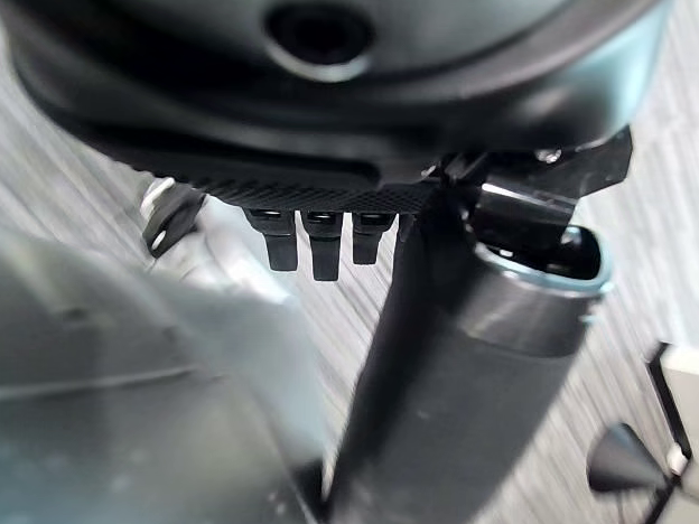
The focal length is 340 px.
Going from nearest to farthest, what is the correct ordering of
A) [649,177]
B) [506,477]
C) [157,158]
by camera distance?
1. [157,158]
2. [506,477]
3. [649,177]

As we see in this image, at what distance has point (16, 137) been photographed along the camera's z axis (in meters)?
0.516

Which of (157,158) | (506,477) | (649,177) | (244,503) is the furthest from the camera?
(649,177)

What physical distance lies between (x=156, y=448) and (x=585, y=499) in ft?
4.099

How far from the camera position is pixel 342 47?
5.0cm

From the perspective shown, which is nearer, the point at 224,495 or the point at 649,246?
the point at 224,495

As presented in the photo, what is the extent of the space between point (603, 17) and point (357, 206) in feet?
0.190

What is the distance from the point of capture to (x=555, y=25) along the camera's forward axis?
4.5 cm

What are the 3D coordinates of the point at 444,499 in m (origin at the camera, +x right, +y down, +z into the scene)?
(0.026, 0.065, 0.090)

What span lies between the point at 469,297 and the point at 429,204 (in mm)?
22

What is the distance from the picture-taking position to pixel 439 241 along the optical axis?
0.070 meters

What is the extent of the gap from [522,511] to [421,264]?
1080 mm

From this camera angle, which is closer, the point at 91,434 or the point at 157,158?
the point at 157,158

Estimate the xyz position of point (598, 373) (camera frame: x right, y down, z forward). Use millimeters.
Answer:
(686, 307, 894)

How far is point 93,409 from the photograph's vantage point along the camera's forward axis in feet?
0.307

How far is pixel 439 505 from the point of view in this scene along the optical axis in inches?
3.57

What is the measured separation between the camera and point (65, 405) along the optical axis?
0.297ft

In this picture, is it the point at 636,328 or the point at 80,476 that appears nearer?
the point at 80,476

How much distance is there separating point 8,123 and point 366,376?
0.692 m

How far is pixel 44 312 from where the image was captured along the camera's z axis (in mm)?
115

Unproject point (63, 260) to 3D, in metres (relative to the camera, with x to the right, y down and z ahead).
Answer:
(-0.114, -0.001, 0.142)

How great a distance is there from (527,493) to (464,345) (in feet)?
3.441

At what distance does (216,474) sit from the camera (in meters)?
0.126
